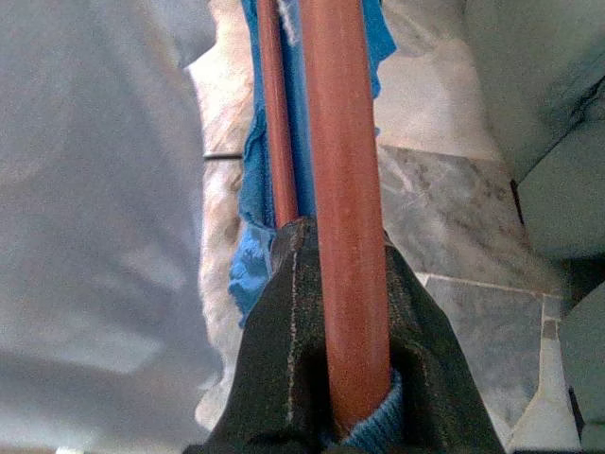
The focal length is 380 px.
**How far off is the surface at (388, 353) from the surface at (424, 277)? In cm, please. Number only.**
75.5

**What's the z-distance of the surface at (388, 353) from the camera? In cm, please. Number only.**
5.9

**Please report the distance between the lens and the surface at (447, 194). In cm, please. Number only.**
85.0

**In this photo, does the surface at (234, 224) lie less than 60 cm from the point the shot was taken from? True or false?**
False.

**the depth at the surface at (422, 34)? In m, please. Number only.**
1.051

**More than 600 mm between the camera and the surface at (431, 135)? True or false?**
True.

